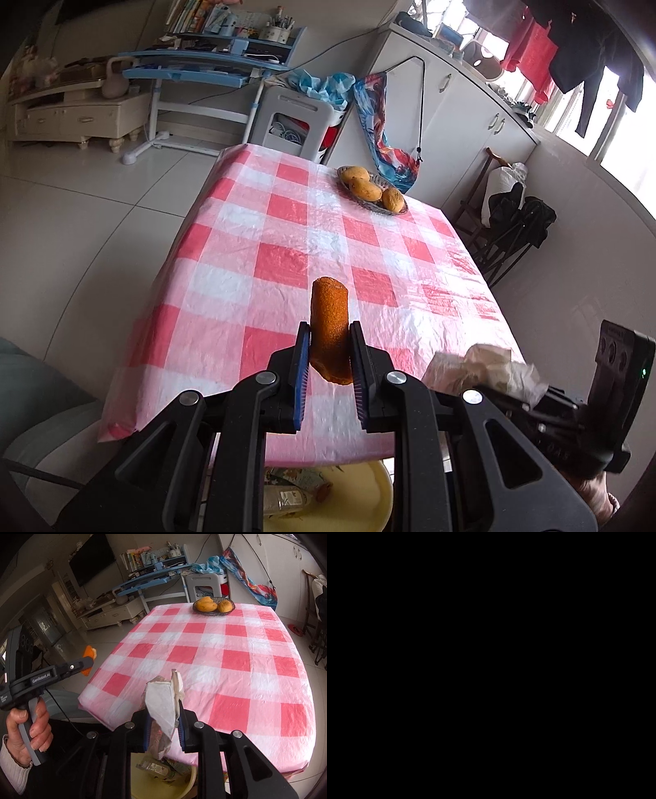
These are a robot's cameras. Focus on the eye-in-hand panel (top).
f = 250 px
Please give distance of the orange peel located at x=330, y=323 from the spot at x=462, y=443. Measure in metres. Looks like 0.075 m.
How far is the blue desk located at x=196, y=69 away from the red-and-white checked cloth located at x=328, y=228? Measure in metres. The distance is about 0.903 m.
By what amount is the blue desk located at x=196, y=69 deeper than the red-and-white checked cloth located at x=328, y=228? Measure in metres. By about 0.300 m.
What depth would a depth sensor at the camera report for the spot at x=342, y=405? Measure in metres. The depth is 0.179 m.
What distance is the orange peel located at x=330, y=323 from the camera at? Measure in metres. It's 0.111 m away.
